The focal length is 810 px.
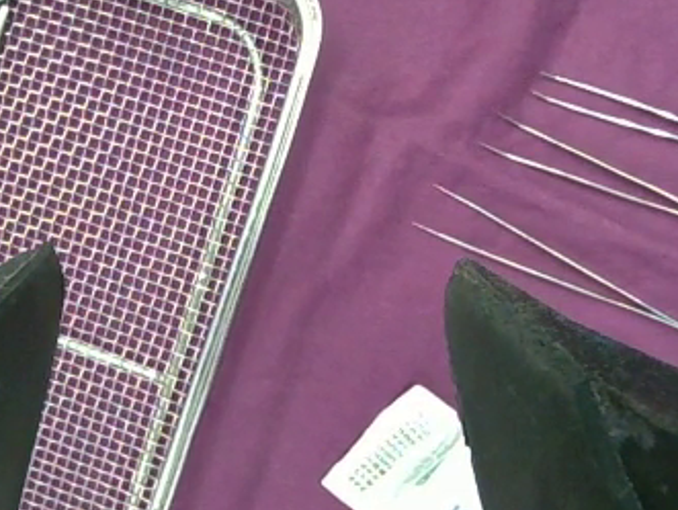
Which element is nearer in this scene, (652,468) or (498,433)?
(652,468)

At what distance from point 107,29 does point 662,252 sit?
9.42 inches

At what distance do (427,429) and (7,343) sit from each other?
0.24m

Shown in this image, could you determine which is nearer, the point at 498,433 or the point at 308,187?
the point at 498,433

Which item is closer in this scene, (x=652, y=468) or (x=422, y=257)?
(x=652, y=468)

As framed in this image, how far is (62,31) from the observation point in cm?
32.2

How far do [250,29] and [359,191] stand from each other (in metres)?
0.08

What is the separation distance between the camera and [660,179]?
0.32 metres

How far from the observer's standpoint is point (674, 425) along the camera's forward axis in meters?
0.08

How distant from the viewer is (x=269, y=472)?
1.137 feet

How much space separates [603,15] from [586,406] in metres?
0.26

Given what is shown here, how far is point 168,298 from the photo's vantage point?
13.33 inches

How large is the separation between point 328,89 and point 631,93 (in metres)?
0.12

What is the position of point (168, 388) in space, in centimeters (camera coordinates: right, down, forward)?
(-7.2, 5.6, 34.2)

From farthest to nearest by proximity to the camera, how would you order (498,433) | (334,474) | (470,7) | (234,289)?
1. (334,474)
2. (470,7)
3. (234,289)
4. (498,433)

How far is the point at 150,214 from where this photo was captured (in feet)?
1.10

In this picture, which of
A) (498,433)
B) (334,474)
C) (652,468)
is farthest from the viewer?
(334,474)

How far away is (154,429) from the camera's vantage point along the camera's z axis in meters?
0.34

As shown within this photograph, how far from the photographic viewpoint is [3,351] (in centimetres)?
11.5

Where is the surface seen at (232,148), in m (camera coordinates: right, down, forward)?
(-0.044, -0.044, 0.329)

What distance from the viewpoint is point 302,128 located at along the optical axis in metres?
0.33

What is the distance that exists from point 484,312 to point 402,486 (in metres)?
0.23

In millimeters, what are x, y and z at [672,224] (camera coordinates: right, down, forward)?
(129, -13, 325)
